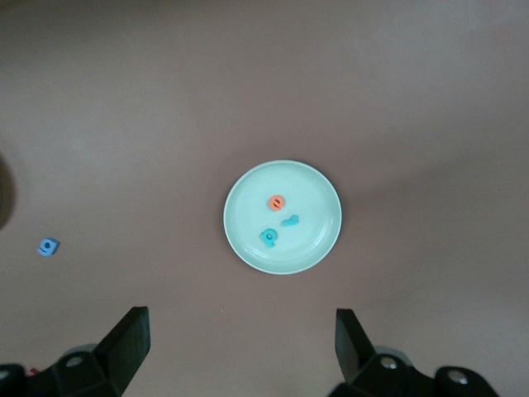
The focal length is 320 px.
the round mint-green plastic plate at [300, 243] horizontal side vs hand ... right
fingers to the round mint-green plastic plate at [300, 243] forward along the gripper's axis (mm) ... 399
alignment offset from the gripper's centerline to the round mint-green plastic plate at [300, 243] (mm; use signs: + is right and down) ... [75, 64]
